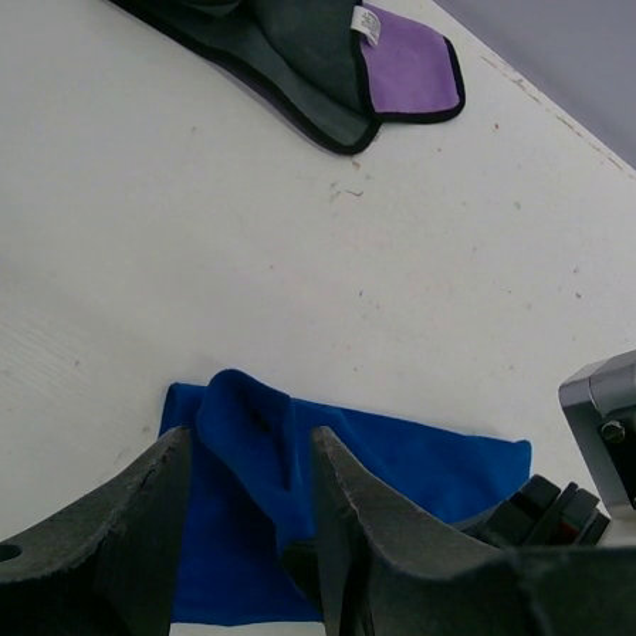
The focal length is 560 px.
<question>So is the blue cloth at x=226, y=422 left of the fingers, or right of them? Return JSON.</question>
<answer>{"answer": "left"}</answer>
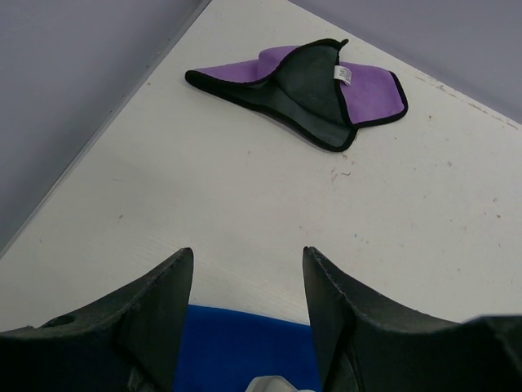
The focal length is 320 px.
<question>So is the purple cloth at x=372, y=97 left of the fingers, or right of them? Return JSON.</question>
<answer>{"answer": "right"}</answer>
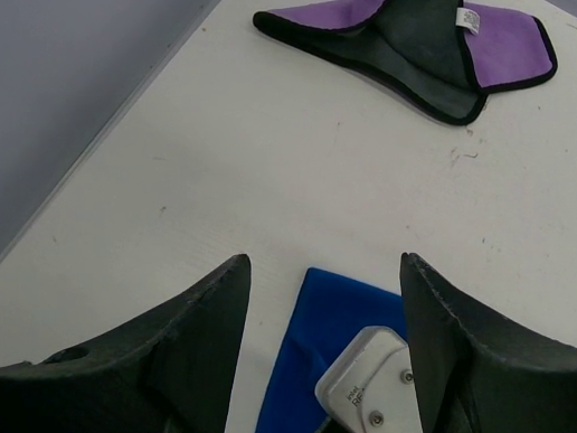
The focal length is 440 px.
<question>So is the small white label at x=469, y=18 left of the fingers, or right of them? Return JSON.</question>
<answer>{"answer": "right"}</answer>
